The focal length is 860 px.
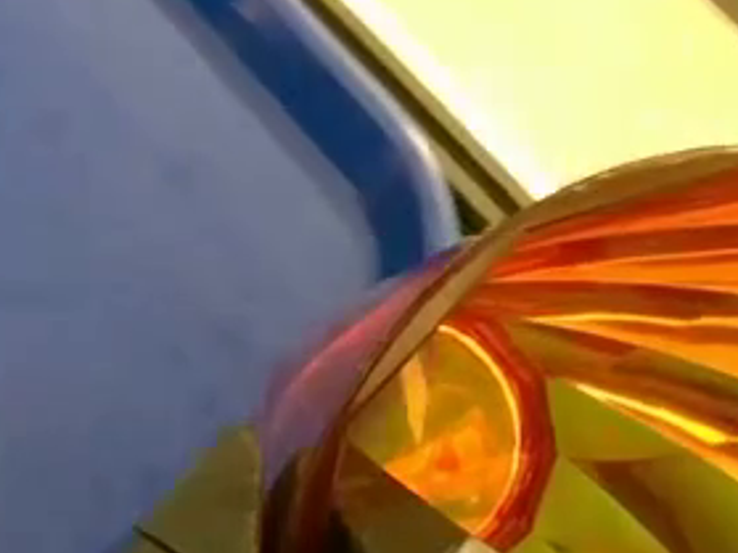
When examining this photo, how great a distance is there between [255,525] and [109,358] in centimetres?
19.1

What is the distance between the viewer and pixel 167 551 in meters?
0.068

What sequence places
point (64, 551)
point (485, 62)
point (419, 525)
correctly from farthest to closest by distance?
point (485, 62) → point (64, 551) → point (419, 525)

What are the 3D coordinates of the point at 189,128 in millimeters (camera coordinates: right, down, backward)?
(-60, -49, -279)

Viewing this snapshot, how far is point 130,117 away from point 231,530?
0.733 feet

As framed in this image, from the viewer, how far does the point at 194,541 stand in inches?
2.77

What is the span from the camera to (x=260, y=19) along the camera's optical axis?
11.04 inches

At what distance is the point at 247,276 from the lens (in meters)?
0.272

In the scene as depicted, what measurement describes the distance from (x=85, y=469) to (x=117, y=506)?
1.5cm

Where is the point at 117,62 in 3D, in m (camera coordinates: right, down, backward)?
(-0.083, -0.071, -0.276)

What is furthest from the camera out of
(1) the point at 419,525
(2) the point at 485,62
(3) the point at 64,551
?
(2) the point at 485,62

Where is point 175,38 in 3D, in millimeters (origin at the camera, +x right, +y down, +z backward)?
(-65, -80, -284)

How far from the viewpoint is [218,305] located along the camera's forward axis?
0.876ft

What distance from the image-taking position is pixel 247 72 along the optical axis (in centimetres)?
28.9

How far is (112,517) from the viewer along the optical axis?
0.242 m

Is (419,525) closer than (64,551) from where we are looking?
Yes

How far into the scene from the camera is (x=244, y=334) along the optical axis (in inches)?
10.53

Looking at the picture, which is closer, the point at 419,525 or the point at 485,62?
the point at 419,525

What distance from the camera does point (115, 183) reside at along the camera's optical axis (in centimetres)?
26.6

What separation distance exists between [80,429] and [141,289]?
4.7 centimetres
